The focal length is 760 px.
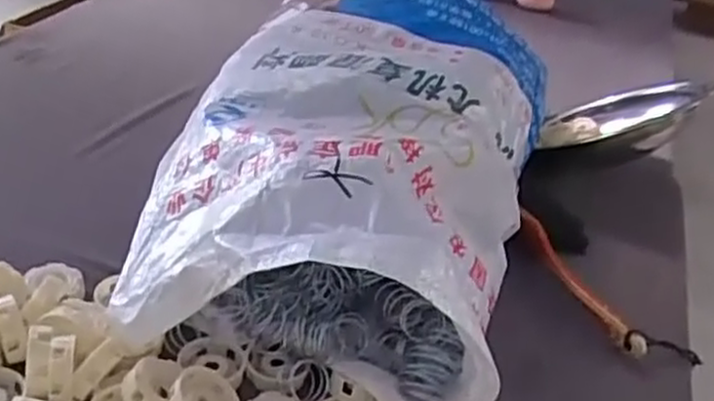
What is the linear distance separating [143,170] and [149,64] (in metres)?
0.298

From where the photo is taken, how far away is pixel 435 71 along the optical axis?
91.7 centimetres

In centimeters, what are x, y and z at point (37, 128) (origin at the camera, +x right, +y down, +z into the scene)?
(-54.3, -12.2, 125.9)

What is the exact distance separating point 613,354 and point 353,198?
0.402 metres

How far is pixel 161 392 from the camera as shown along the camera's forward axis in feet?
2.183

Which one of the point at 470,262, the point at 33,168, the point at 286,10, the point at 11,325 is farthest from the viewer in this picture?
the point at 33,168

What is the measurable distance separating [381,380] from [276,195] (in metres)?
0.225

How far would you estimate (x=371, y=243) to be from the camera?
1.966ft

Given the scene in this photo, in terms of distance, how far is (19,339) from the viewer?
0.705 m

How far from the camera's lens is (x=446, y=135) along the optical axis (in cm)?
79.1

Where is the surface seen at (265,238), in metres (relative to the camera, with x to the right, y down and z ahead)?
(-0.074, 0.030, 0.613)

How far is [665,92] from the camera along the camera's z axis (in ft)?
4.219

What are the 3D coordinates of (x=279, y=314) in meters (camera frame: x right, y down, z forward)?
(-0.079, 0.116, 0.779)

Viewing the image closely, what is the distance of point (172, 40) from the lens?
4.789ft

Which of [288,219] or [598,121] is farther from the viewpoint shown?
[598,121]

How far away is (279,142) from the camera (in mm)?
693

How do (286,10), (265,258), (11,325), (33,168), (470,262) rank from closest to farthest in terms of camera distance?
(265,258) → (11,325) → (470,262) → (286,10) → (33,168)

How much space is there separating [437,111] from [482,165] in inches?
3.06

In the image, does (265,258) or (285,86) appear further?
(285,86)

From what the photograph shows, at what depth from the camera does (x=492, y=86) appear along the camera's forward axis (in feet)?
3.134

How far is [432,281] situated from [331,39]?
46.3cm

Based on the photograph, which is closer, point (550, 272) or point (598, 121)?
point (550, 272)

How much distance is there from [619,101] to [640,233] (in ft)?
0.747
